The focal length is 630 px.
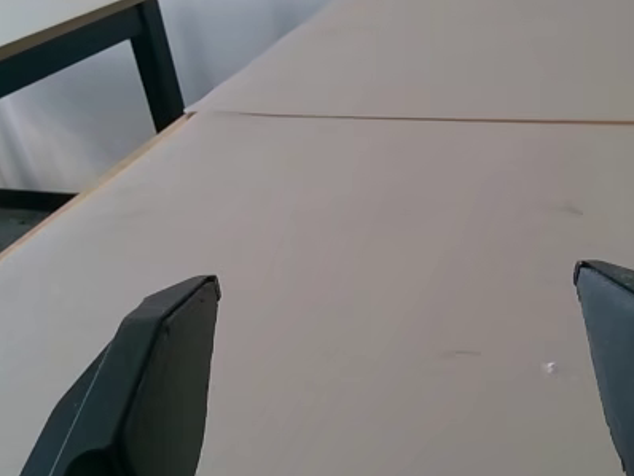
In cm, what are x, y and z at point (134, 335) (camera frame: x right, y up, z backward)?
(-2.8, -1.5, -9.8)

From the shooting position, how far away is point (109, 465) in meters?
0.078

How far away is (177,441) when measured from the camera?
98 millimetres

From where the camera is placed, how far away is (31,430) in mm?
235

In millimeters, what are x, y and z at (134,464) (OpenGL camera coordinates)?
(-24, -29, -81)

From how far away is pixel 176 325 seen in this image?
104 mm

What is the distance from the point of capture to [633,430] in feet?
0.300

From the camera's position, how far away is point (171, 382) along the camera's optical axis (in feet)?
0.326

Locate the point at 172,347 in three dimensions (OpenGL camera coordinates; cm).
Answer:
(-2.3, -1.8, -10.2)

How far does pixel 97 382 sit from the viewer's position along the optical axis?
88mm

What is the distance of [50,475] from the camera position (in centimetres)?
7.4

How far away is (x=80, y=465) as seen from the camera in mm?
76
